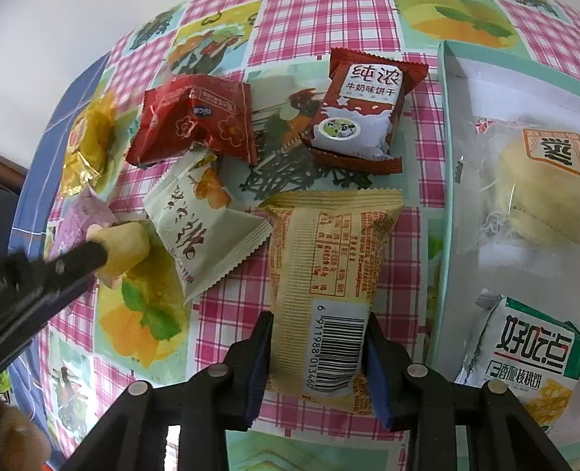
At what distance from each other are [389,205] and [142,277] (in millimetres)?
168

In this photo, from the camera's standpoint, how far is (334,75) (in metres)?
0.139

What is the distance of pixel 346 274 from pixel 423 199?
0.069 meters

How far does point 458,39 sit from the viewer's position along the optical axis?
0.461ft

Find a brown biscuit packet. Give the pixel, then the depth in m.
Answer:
(360, 112), 0.126 m

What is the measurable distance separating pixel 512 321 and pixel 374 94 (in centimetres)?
12.8

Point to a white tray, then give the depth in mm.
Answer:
(447, 218), 98 mm

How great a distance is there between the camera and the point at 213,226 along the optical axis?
141 millimetres

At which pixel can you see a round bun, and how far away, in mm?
[545, 196], 70 mm

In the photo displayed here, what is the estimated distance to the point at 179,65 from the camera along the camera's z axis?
228mm

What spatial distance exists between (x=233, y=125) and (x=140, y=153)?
2.26 inches

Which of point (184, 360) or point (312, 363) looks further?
point (184, 360)

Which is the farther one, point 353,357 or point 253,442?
point 253,442

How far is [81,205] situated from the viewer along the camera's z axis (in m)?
0.177

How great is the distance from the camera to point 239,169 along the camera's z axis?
17.0 centimetres

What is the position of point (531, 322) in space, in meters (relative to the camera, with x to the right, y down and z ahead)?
(0.097, 0.035, 0.074)

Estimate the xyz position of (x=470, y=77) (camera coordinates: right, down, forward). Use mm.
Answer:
(118, -109, 131)

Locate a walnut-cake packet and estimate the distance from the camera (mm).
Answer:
(527, 361), 70 mm

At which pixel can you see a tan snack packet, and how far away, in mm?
(331, 263), 95 mm

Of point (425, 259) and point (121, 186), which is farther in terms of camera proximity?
point (121, 186)

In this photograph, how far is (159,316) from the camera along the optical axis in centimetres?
16.3

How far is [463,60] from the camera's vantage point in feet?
0.405
